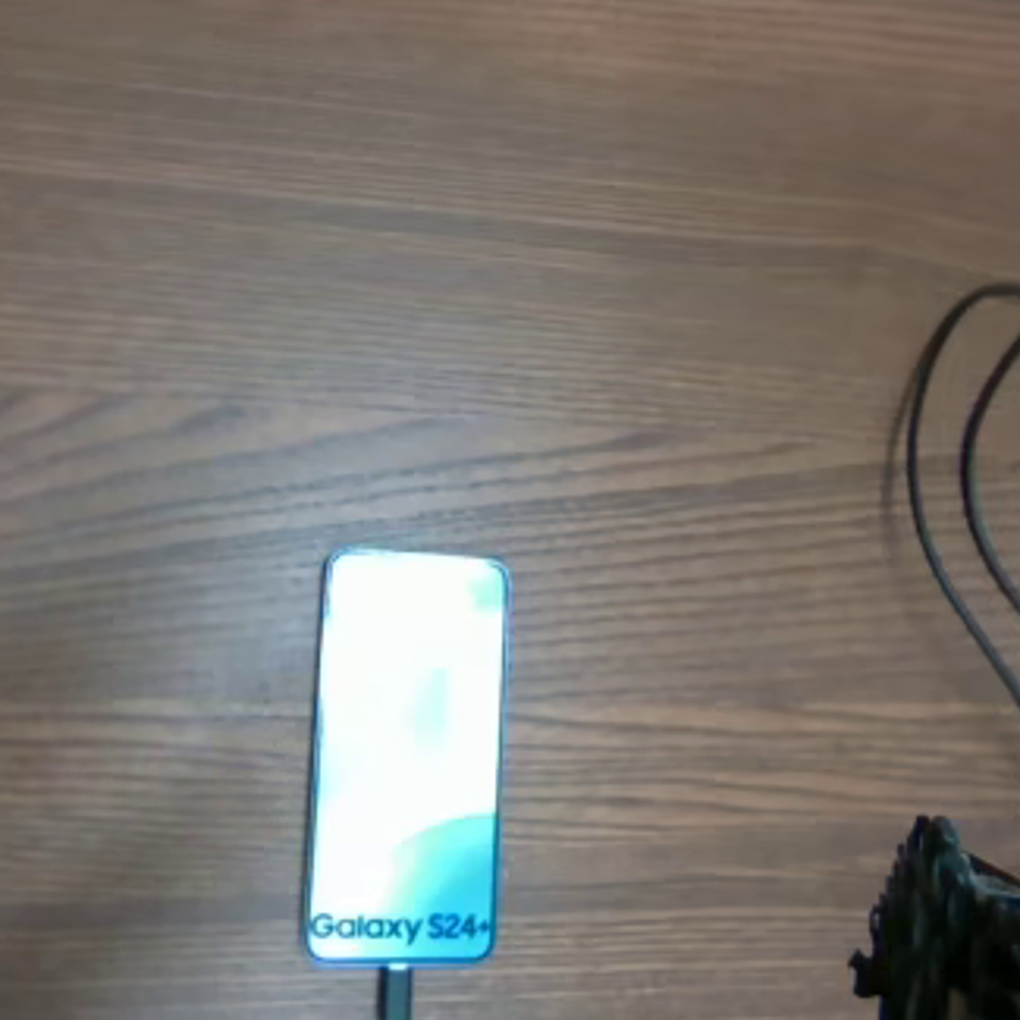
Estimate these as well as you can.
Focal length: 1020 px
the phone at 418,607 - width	7.4 cm.
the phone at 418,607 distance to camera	41.3 cm.
